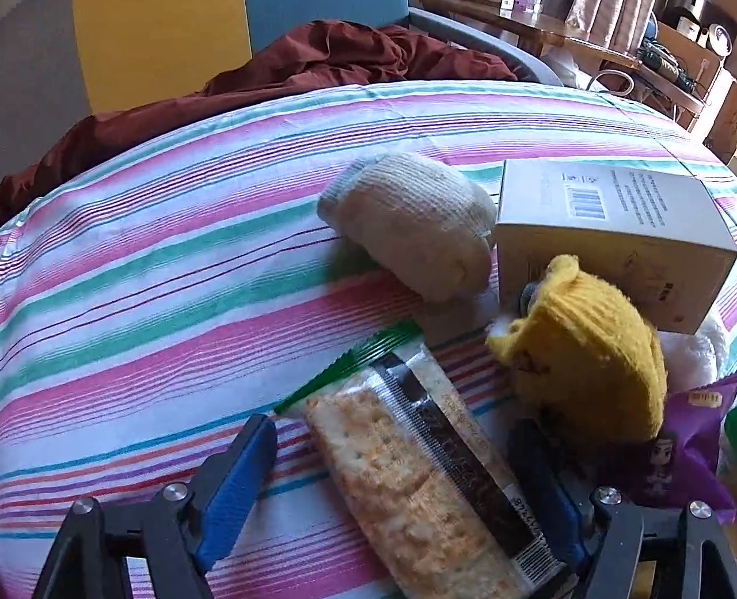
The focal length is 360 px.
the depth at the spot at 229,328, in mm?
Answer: approx. 142 millimeters
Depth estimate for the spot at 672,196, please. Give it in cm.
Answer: approx. 9.8 centimeters
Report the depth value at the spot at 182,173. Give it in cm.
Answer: approx. 21.0 centimeters
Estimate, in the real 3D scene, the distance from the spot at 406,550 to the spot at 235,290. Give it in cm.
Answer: approx. 12.5 centimeters
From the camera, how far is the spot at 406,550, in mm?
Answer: approx. 80 millimeters
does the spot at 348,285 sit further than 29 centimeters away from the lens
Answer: nope
